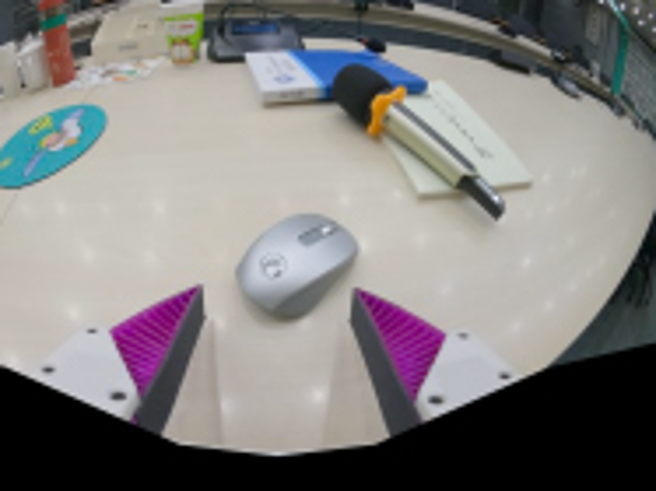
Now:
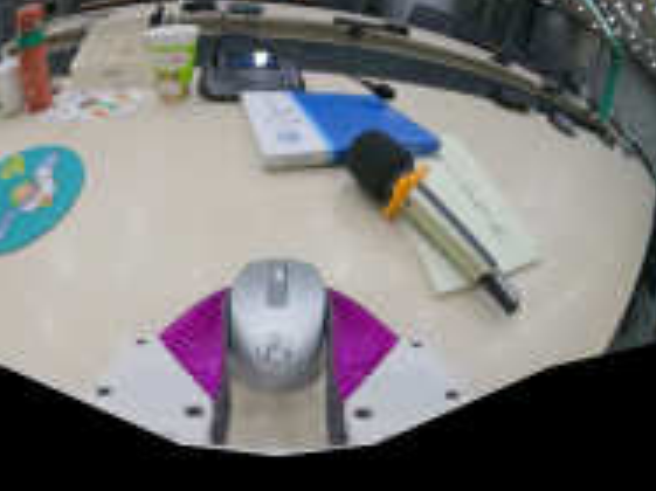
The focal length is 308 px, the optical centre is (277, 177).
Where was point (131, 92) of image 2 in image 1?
[147, 62]
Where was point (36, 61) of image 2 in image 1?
[61, 39]
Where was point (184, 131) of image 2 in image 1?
[194, 84]
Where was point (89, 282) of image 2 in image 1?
[107, 190]
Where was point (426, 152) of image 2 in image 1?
[413, 91]
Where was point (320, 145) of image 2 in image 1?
[312, 83]
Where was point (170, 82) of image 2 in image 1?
[181, 46]
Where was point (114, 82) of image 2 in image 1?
[131, 55]
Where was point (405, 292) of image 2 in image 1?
[386, 193]
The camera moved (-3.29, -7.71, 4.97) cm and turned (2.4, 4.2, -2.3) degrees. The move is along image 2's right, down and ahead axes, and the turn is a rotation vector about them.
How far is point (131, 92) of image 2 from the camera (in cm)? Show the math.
Same point in image 1: (147, 62)
Lens distortion: too large to triangulate
Estimated depth ≈ 55.3 cm
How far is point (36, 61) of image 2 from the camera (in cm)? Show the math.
Same point in image 1: (61, 39)
Lens distortion: too large to triangulate
Estimated depth ≈ 42.0 cm
